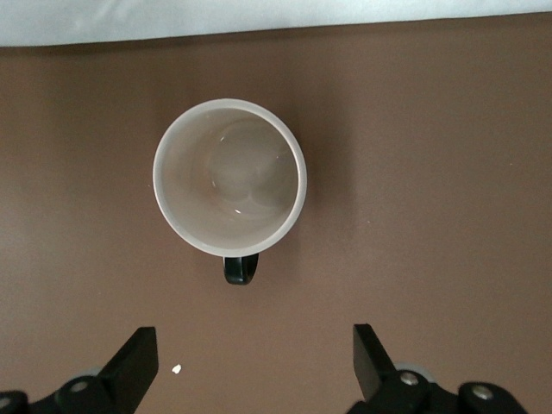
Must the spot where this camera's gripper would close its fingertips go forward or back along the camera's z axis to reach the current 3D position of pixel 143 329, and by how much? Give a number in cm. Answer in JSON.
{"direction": "back", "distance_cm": 2.2}

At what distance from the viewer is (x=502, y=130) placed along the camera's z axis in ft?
0.844

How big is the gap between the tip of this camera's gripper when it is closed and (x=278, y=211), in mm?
136

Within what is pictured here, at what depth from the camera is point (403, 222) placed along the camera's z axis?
0.278m

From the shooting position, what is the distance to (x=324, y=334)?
30.4 cm

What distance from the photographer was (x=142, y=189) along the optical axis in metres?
0.298

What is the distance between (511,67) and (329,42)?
5.41 inches

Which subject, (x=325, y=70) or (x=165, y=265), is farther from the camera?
(x=165, y=265)

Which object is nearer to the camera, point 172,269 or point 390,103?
point 390,103

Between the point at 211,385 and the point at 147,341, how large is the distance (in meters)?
0.223

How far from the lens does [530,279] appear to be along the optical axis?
0.275 meters

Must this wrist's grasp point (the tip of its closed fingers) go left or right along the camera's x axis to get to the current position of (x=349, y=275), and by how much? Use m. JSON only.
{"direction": "right", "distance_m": 0.073}

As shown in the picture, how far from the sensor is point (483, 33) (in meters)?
0.247

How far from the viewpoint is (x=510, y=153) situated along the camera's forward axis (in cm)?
26.0

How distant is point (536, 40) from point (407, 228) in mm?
167

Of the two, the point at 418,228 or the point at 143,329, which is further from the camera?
the point at 418,228

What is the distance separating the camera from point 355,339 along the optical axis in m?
0.142

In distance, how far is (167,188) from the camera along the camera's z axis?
218mm

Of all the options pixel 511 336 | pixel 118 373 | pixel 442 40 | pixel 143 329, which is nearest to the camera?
pixel 118 373

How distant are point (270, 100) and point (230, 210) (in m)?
0.098

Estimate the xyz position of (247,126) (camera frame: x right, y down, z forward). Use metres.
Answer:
(-0.026, -0.068, 0.279)

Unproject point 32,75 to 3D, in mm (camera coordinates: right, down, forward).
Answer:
(-215, -117, 290)

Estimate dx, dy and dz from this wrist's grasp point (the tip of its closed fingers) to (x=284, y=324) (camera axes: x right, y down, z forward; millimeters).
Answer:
(16, 47, 143)

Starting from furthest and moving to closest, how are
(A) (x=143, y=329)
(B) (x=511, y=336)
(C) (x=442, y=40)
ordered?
(B) (x=511, y=336), (C) (x=442, y=40), (A) (x=143, y=329)

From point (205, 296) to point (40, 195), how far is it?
0.595ft

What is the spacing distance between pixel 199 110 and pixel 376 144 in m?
0.144

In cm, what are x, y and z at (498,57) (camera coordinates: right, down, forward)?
(16.6, -11.4, 24.9)
